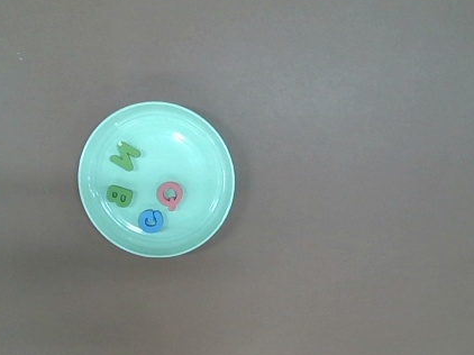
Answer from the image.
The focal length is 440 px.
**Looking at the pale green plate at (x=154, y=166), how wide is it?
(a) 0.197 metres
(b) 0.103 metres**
(a)

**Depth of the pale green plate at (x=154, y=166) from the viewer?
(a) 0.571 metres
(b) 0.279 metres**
(a)

